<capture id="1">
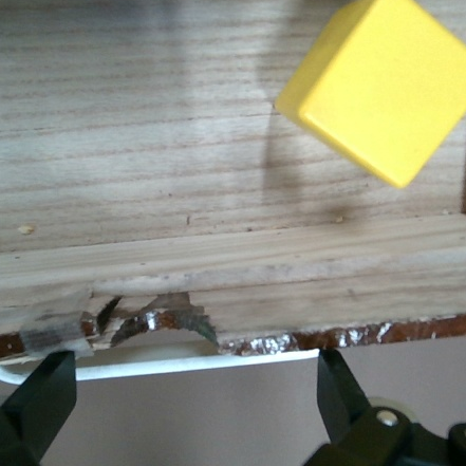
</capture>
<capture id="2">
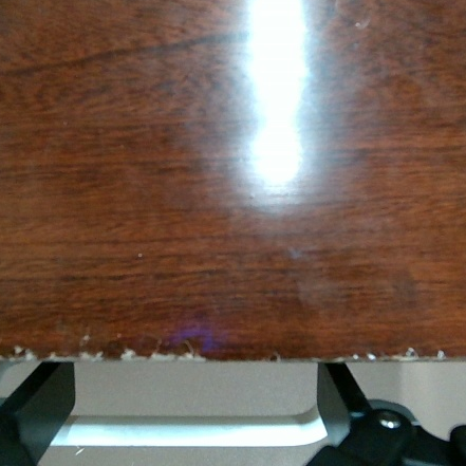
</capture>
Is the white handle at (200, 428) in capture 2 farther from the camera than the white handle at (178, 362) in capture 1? No
